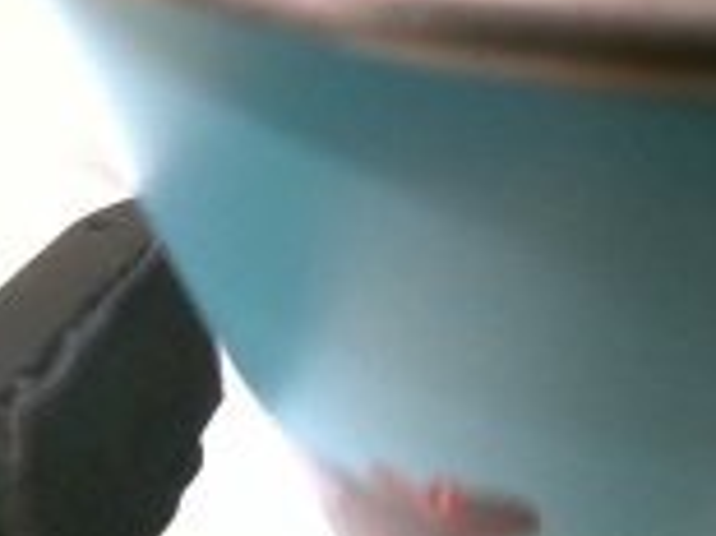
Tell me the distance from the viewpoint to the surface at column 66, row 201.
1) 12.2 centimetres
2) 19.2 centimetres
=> 2
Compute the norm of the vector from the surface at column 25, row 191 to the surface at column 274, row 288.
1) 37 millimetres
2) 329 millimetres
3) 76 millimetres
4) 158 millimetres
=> 4
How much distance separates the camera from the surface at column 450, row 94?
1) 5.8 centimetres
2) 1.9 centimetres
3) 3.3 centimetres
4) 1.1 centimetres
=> 3
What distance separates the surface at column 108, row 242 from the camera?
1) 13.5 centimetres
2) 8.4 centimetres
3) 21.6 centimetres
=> 2
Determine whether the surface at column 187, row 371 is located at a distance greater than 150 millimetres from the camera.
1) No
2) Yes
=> 1
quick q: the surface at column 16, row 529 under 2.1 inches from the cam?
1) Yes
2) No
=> 2
